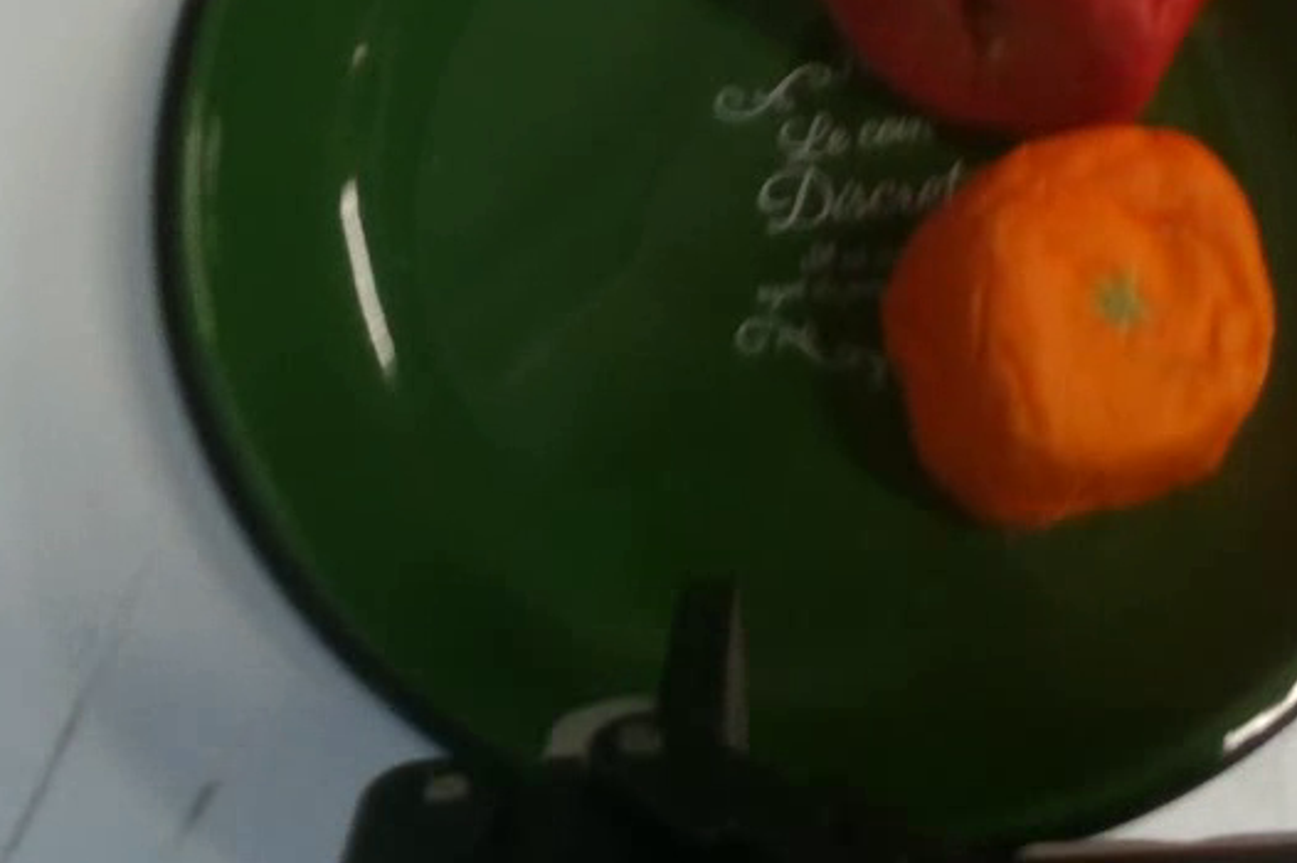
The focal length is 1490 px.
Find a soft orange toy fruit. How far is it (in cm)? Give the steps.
Location: (1081, 314)
Edge pixels: (899, 372), (1269, 274)
Apparent size = √((1269 − 899)² + (372 − 274)²) = 383 px
True size ≈ 6.0 cm
Distance from the camera = focal length × true size ÷ apparent size = 1490 × 6.0 ÷ 383 = 23.3 cm
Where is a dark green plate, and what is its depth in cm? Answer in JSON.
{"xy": [538, 198], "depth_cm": 27.0}
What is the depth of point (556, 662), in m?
0.245
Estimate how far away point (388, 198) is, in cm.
26.5
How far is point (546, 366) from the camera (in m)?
0.263
